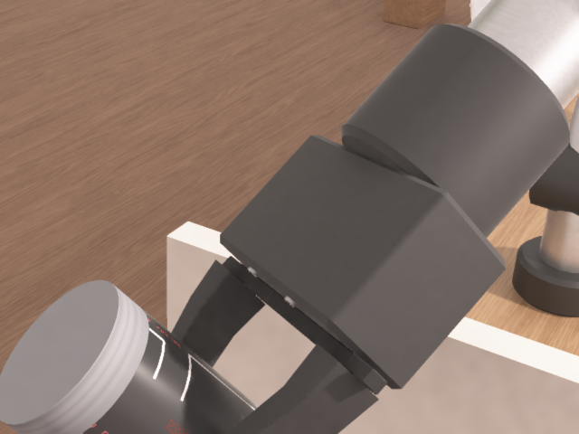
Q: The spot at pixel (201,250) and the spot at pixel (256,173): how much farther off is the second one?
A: Around 211 cm.
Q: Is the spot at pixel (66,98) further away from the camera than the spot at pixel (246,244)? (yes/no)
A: Yes.
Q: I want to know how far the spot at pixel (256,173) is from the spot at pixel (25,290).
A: Around 76 cm.
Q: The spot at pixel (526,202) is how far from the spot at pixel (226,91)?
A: Around 218 cm.
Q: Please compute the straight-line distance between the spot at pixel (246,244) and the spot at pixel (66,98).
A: Around 272 cm.
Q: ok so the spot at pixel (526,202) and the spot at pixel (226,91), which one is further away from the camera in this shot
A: The spot at pixel (226,91).
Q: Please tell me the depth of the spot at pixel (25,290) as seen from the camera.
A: Around 210 cm.
